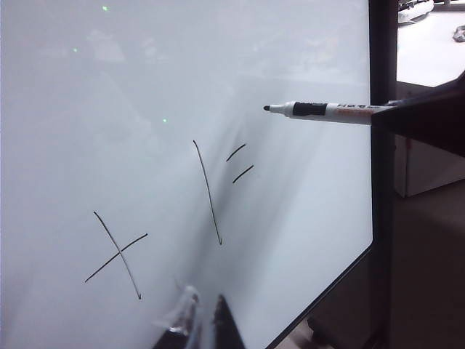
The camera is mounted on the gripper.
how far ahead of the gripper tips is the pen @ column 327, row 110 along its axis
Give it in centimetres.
19.9 centimetres

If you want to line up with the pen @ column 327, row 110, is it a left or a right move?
right

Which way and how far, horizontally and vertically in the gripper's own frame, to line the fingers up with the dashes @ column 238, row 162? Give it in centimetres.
0.7 centimetres to the right, 7.2 centimetres down

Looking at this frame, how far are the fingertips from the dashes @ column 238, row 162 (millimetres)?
248 millimetres

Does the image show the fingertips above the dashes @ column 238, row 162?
no

